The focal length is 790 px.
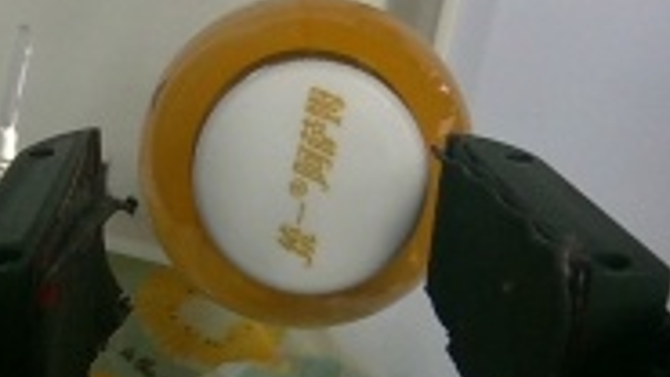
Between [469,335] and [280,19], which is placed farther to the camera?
[280,19]

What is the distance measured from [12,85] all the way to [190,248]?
0.167 m

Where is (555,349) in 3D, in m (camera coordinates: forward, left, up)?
(0.081, -0.021, -0.016)

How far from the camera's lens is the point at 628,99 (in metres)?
0.269

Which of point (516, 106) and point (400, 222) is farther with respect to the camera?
point (516, 106)

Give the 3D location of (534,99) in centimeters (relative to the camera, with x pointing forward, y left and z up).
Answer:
(26.8, -6.2, 2.9)

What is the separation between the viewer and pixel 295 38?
0.119m

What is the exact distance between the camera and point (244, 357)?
0.776ft

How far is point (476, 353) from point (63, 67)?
0.670 ft

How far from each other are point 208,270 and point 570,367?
6.0 cm

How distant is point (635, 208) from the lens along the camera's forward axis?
0.892ft

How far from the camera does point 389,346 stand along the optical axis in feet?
0.893

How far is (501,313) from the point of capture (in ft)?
0.300

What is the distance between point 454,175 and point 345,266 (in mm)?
22

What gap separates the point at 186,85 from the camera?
121 mm

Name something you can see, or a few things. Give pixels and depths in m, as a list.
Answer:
- small orange bottle (306, 161): 0.112 m

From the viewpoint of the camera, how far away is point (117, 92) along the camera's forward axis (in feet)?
0.852

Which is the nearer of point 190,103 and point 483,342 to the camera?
point 483,342
